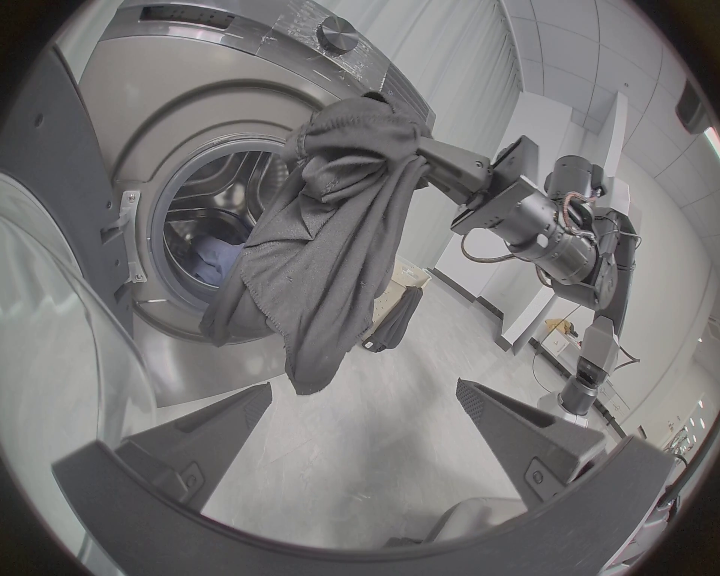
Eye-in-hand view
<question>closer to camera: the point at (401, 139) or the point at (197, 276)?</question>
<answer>It looks like the point at (401, 139) is nearer.</answer>
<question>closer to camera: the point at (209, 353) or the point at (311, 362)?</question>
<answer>It looks like the point at (311, 362) is nearer.</answer>
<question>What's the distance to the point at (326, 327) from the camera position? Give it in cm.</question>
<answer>15 cm or so.</answer>
